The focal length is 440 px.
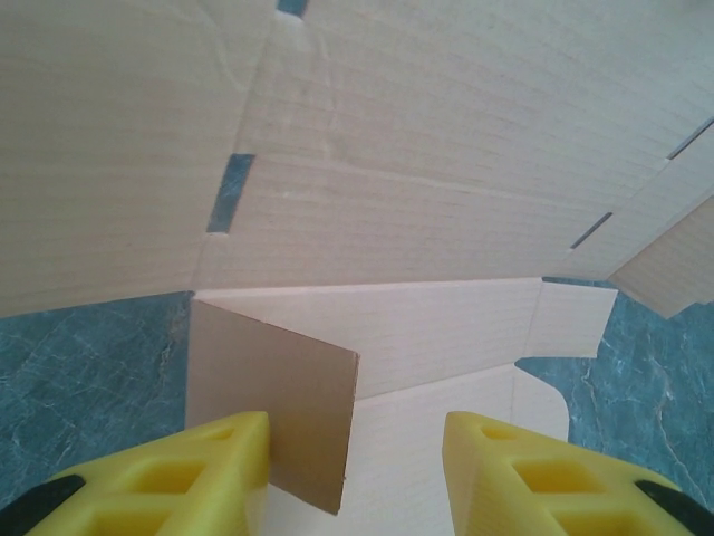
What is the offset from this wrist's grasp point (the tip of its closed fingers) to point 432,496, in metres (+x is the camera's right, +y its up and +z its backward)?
(0.029, -0.051, -0.071)

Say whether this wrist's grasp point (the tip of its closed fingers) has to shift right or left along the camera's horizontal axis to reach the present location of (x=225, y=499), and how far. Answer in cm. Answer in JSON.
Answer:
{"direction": "left", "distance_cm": 2.0}

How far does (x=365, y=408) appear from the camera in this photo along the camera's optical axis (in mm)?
147

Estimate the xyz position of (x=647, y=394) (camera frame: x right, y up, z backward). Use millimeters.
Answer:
(223, -95, -328)

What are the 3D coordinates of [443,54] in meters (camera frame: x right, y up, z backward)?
(0.017, 0.040, -0.081)

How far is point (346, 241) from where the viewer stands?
0.378 feet

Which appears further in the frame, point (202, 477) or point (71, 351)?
point (71, 351)

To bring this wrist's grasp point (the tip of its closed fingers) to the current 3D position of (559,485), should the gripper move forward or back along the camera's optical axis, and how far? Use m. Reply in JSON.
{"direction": "back", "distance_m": 0.022}

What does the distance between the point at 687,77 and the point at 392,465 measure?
14.8 centimetres

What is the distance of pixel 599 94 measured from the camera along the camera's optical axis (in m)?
0.109

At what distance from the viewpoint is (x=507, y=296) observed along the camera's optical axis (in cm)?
17.7

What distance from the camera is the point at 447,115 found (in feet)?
0.313

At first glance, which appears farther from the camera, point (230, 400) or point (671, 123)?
point (671, 123)

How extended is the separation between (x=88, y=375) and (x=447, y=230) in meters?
0.181

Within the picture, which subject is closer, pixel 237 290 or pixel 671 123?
pixel 237 290

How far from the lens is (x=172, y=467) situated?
71 mm

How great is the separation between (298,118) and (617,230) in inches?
6.25

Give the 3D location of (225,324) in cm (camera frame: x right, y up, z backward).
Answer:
(-2.8, -1.2, -9.8)

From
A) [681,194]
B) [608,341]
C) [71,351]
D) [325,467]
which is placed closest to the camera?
[325,467]

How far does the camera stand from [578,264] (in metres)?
0.193

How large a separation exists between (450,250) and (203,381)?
0.083 m

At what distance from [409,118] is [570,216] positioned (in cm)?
9.3

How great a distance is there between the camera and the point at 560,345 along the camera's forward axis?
0.690ft

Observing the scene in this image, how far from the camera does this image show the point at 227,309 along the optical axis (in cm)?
9.8

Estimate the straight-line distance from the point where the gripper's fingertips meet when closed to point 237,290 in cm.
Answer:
4.5

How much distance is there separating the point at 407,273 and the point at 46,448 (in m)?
0.173

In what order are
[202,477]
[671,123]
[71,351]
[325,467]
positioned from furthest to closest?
[71,351], [671,123], [325,467], [202,477]
